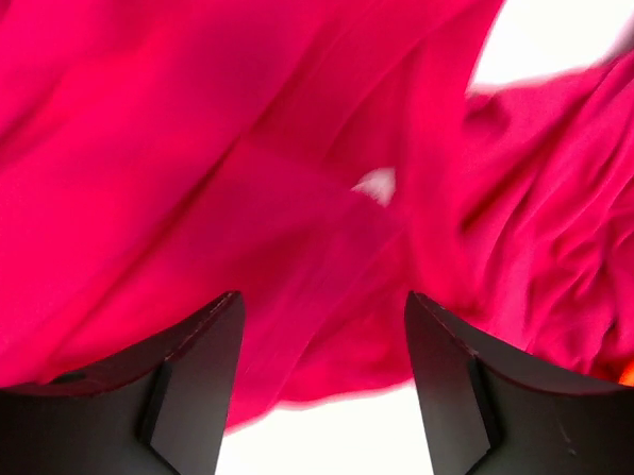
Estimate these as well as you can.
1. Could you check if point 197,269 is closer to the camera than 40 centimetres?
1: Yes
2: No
1
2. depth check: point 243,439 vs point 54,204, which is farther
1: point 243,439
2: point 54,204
1
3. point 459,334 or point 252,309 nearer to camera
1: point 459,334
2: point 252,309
1
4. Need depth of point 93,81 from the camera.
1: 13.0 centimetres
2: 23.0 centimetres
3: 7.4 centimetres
1
